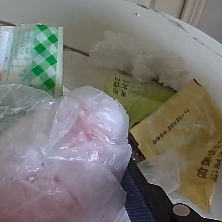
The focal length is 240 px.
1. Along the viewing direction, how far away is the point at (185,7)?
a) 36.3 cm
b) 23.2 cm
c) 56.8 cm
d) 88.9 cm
d
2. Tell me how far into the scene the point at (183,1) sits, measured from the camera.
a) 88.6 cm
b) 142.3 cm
a
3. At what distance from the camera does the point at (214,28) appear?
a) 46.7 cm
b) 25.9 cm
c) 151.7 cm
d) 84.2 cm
d
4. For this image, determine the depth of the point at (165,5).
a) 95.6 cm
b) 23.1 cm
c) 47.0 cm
a
